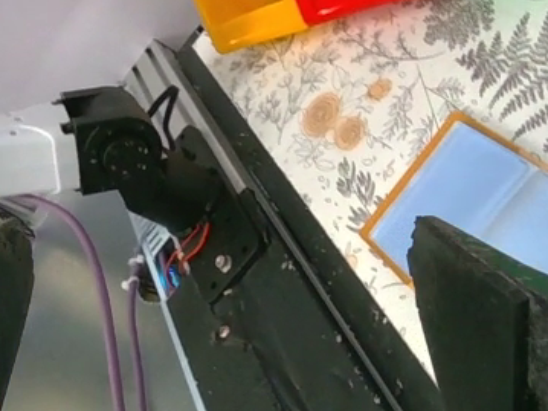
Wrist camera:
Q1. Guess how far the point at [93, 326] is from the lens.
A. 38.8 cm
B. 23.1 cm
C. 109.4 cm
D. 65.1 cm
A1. D

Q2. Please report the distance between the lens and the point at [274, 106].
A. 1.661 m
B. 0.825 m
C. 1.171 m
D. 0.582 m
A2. D

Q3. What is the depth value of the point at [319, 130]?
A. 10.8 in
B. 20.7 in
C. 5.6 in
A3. B

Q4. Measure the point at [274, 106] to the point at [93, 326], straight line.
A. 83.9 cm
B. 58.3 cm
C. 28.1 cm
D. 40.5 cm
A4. C

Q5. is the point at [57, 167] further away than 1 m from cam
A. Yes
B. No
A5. B

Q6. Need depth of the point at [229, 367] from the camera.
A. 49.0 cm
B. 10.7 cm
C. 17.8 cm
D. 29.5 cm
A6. A

